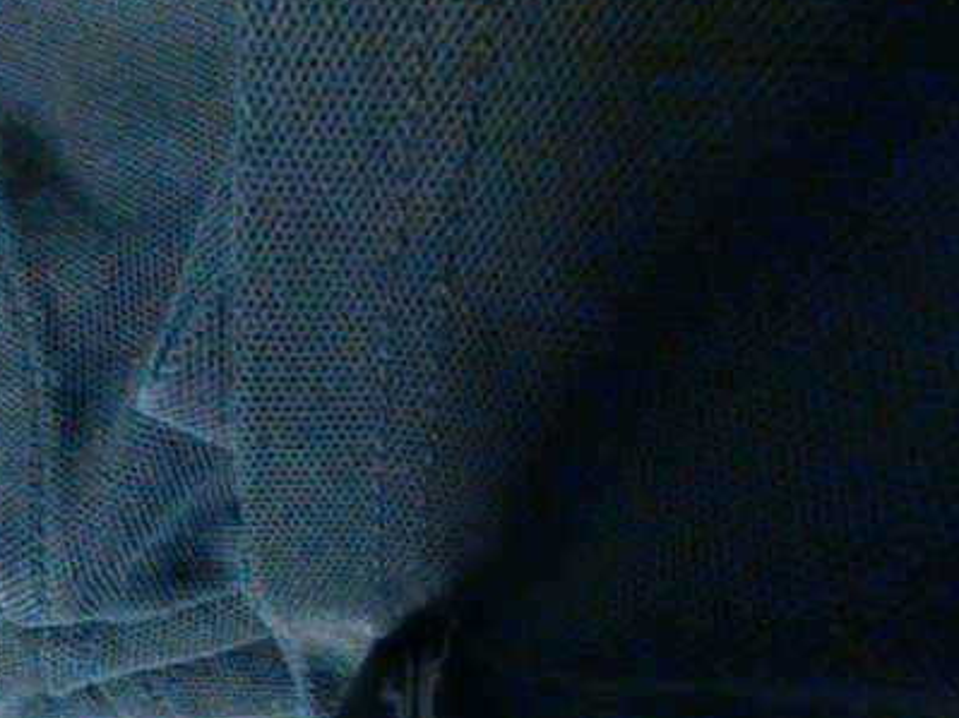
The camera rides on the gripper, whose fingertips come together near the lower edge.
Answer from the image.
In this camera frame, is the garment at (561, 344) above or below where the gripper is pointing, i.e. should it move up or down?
Up.
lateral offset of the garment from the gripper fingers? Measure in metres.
0.015 metres to the right.
